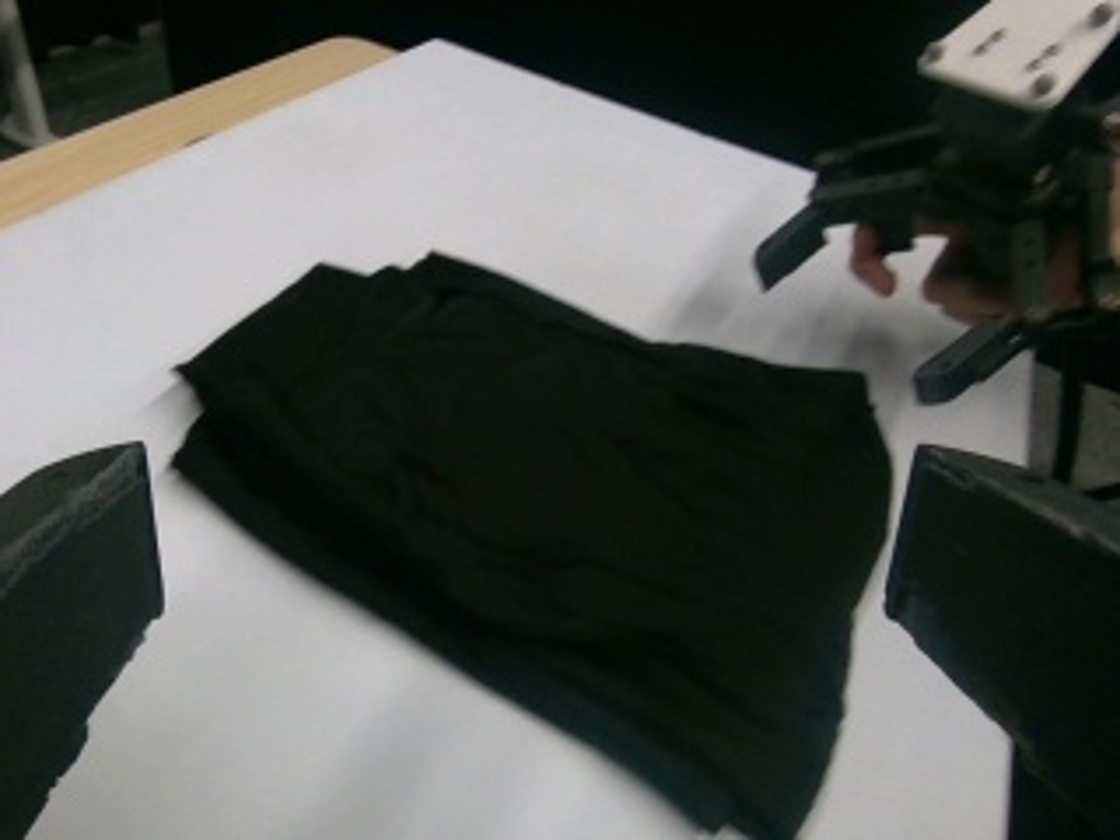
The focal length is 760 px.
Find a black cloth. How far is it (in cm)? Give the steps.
Pixel: (586, 498)
Endpoints: (191, 432), (847, 619)
Span in the image = sqrt((847 - 191)**2 + (619 - 432)**2) = 682 px
True span ~ 26.5 cm
Distance from the camera = focal length * true span / span in the image = 760 * 26.5 / 682 = 29.5 cm
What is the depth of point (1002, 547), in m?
0.07
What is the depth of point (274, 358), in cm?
33.2
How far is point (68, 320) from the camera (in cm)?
36.1
